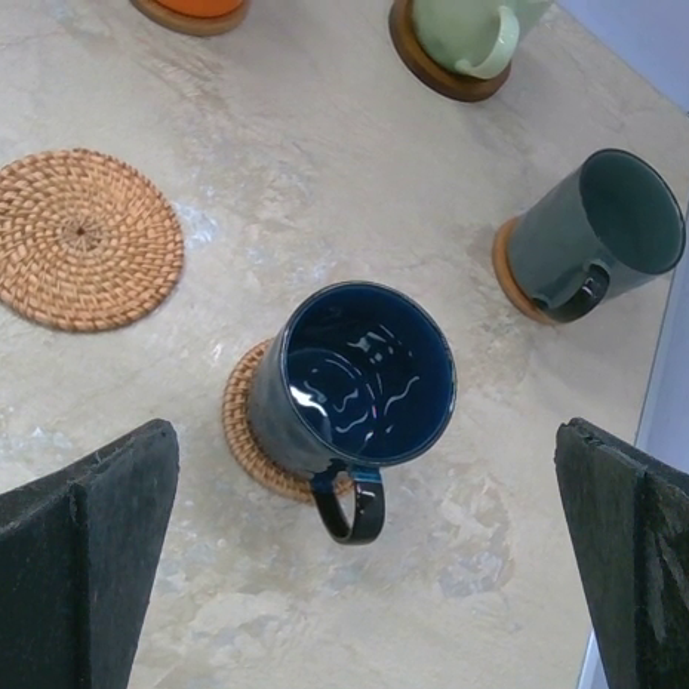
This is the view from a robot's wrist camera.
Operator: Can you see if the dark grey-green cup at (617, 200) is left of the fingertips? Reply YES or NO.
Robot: NO
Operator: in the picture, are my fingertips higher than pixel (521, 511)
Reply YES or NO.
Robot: YES.
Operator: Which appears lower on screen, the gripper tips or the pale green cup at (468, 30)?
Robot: The gripper tips are lower in the photo.
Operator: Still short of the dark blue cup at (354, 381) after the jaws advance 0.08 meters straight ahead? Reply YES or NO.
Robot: YES
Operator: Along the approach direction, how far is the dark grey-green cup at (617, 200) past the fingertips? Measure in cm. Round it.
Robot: Around 28 centimeters to go.
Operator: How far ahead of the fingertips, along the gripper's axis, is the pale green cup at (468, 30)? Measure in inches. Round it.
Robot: 15 inches or so.
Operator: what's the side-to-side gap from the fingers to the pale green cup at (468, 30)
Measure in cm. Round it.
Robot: Just about 7 centimeters right.
